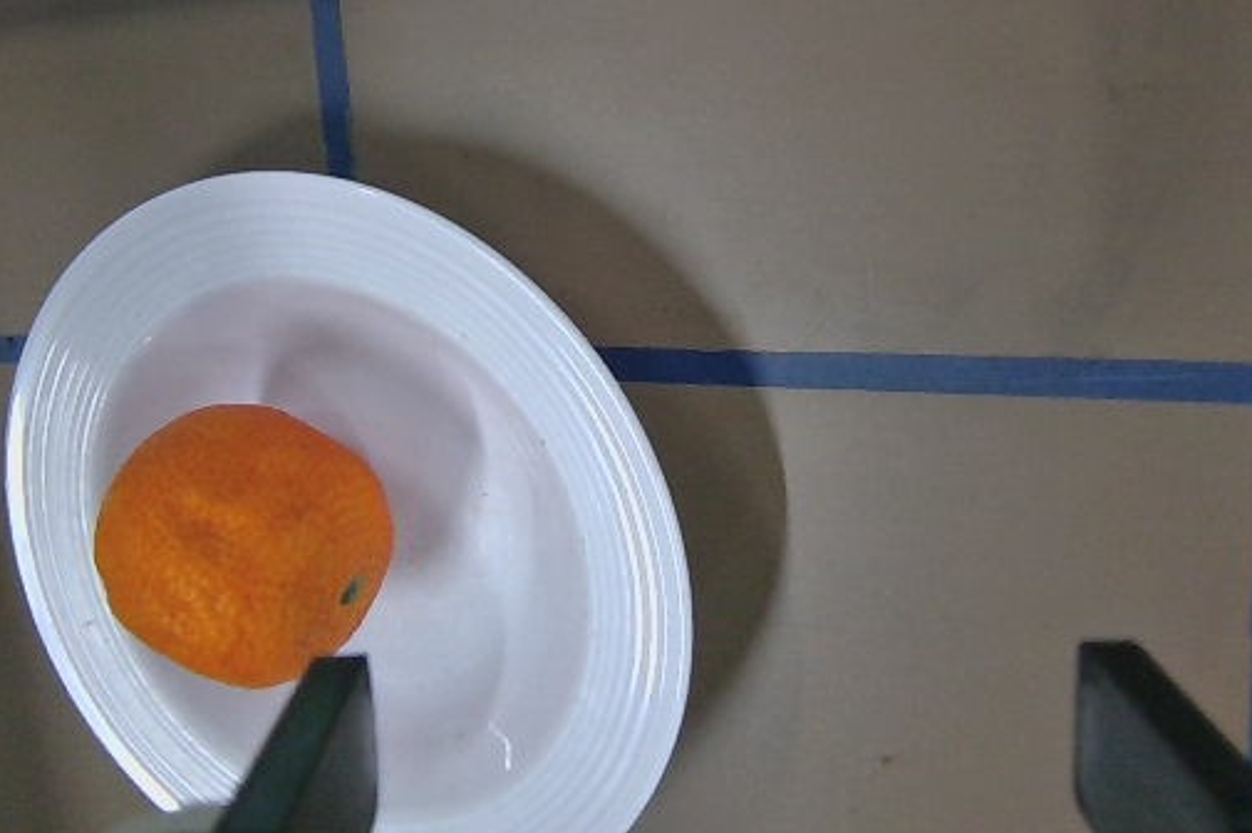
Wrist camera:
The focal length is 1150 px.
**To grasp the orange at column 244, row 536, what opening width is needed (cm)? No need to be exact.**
7 centimetres

